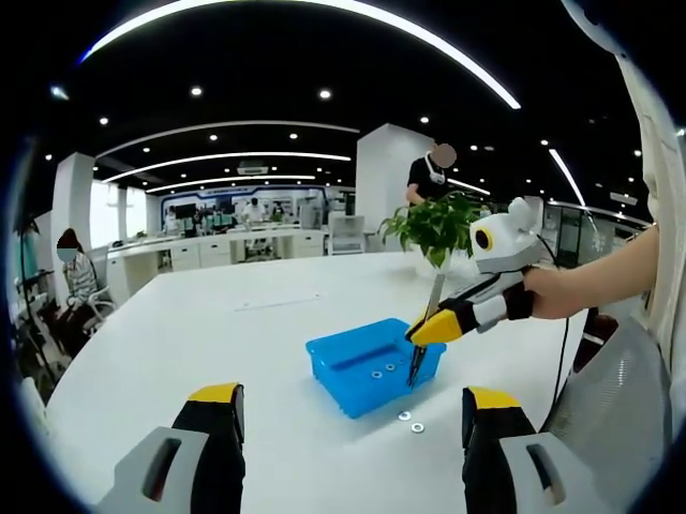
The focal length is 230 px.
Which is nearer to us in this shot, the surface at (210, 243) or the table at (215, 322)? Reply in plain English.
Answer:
Pretty sure it's the table at (215, 322).
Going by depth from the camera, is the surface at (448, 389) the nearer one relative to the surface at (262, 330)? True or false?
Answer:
true
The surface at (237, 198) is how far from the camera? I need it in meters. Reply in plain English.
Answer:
It's roughly 4.64 m from the lens.
